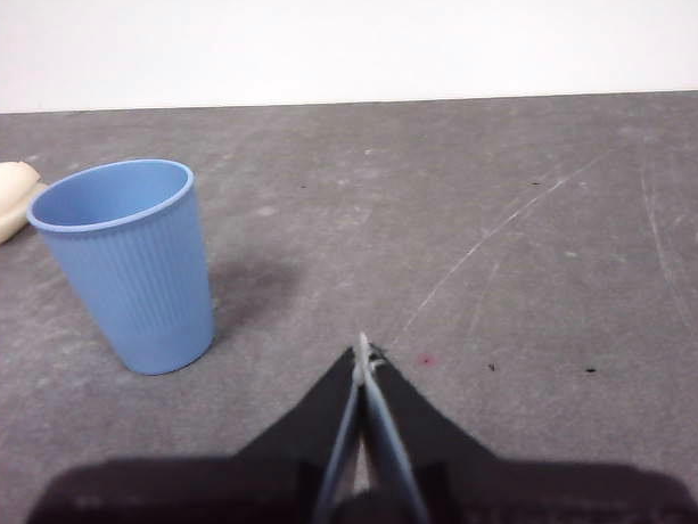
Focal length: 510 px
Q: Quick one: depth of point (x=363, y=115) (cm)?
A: ~68.5 cm
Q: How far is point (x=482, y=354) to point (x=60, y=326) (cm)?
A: ~27.9 cm
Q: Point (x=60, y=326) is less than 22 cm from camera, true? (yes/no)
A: no
